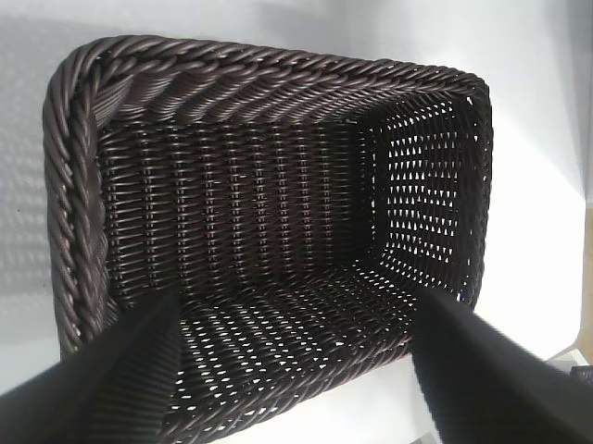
3D distance between the point at (532, 47) and the point at (493, 235) (mm) ... 211
depth margin the point at (493, 235) over the point at (367, 235) (mm) ... 141
closest between the point at (20, 154) and the point at (260, 176) ... point at (20, 154)
